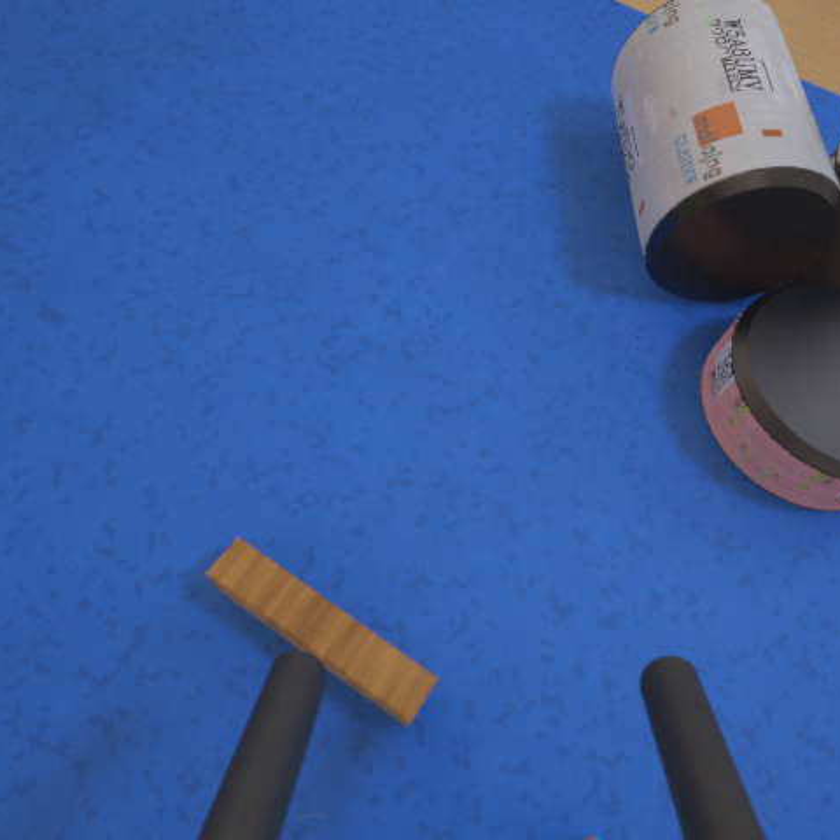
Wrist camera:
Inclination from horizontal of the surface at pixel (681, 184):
58 deg
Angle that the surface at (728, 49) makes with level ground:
14 deg
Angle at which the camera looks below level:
63 deg
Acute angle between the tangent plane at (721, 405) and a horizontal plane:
90 deg
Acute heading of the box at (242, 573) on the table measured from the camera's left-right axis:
35 deg
